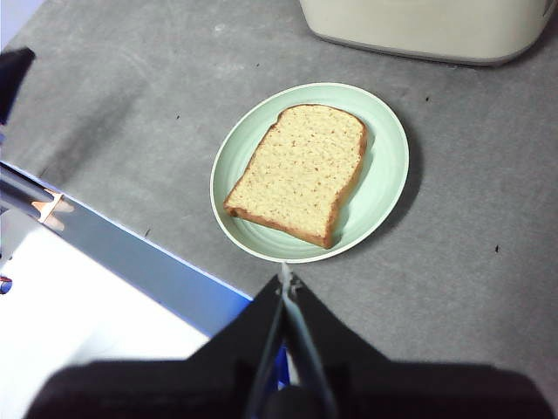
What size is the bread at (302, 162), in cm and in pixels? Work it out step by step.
Actual size: about 14.0 cm
Edge pixels: (275, 229), (326, 105)
Apparent size = sqrt((326 - 275)^2 + (229 - 105)^2) = 134 px
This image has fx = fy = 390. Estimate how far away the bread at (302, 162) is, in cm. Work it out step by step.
Depth = focal length * actual size / apparent size = 390 * 14.0 / 134 = 40.7 cm
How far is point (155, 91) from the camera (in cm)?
53.4
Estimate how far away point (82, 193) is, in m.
0.50
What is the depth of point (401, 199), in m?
0.36
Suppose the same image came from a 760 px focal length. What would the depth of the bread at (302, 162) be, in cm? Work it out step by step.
Depth = focal length * actual size / apparent size = 760 * 14.0 / 134 = 79.4 cm
